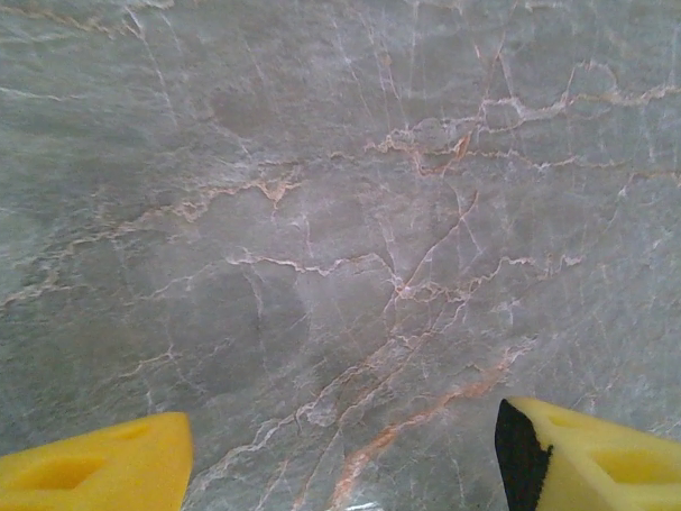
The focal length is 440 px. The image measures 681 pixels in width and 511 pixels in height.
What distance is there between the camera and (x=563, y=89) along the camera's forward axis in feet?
0.567

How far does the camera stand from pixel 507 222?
166mm

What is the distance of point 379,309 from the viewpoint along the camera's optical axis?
14.3cm

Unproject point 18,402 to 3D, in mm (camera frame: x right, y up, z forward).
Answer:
(-75, -34, 100)

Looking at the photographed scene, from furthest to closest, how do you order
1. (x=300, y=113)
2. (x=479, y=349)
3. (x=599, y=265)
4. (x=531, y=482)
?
(x=599, y=265) > (x=479, y=349) > (x=300, y=113) > (x=531, y=482)

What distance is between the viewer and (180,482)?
0.087 m

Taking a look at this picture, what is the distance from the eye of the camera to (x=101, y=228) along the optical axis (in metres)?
0.105

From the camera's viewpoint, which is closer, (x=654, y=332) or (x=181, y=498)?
(x=181, y=498)

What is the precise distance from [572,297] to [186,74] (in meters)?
0.170

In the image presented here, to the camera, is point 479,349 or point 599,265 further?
point 599,265

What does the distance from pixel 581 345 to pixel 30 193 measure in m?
0.207

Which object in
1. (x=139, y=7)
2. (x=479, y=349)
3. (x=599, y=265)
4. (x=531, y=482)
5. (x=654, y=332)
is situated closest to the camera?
(x=531, y=482)

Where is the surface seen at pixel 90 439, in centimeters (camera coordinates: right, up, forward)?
(-4.2, -3.1, 7.3)

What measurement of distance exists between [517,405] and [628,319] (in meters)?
0.163

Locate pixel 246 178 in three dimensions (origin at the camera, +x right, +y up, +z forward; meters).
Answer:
(-0.026, 0.021, 0.120)

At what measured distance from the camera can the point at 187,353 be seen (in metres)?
0.117

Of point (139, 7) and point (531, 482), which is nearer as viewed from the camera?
point (531, 482)

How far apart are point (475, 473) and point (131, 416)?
0.129 m

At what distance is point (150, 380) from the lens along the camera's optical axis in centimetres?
11.3

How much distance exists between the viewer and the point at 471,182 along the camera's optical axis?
15.6 centimetres

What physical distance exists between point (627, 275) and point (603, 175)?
51 mm

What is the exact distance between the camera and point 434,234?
150 millimetres

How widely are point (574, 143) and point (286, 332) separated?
13.9 centimetres
